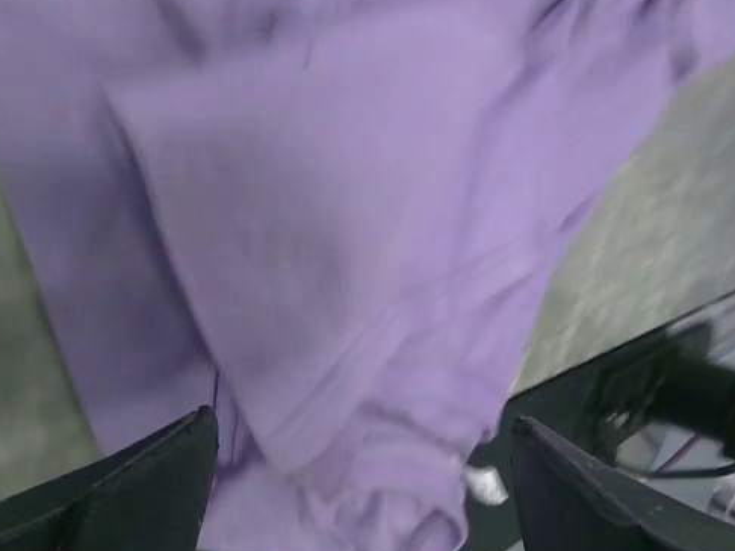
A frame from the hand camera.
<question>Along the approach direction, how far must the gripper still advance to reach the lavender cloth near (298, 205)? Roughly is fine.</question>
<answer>roughly 0.08 metres</answer>
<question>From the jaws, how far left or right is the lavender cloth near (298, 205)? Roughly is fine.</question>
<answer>left 0.02 metres</answer>
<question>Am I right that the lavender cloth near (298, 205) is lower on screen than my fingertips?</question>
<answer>no</answer>
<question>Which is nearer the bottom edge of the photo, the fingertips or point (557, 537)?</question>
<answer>point (557, 537)</answer>
